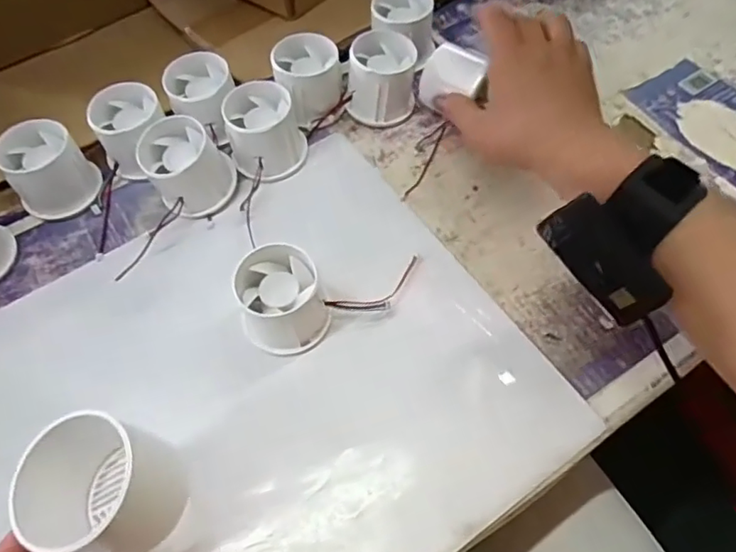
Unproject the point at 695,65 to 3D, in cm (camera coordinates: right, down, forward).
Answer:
(28.9, -18.6, 49.9)

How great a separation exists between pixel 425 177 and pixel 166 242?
0.641 ft

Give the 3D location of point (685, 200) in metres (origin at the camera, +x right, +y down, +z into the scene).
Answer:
(0.168, -0.040, 0.299)

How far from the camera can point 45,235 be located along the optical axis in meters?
0.417

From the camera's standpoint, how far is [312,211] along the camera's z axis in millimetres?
417

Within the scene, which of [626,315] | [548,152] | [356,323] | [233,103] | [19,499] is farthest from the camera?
[233,103]

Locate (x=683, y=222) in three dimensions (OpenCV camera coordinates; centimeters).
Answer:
(17.0, -2.9, 30.5)

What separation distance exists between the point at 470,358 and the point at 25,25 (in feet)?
1.572

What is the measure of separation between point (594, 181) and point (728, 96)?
26.2 centimetres

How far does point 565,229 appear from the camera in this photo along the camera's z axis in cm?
29.3

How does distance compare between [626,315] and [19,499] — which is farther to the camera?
[626,315]

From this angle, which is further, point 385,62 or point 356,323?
point 385,62

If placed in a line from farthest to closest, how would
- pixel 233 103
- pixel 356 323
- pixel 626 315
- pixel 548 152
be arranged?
pixel 233 103 > pixel 356 323 > pixel 548 152 > pixel 626 315

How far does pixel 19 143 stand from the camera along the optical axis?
40.6cm

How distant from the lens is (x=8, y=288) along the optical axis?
15.66 inches

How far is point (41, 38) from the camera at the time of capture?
51.5 cm

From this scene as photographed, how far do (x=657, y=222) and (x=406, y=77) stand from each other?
0.221 meters

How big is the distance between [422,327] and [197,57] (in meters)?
0.271

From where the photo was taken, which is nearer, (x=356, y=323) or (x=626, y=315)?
(x=626, y=315)

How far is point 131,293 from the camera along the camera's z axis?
369 millimetres

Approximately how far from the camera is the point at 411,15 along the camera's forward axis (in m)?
0.476

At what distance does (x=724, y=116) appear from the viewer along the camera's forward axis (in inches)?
18.23

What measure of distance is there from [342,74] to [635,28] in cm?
28.8
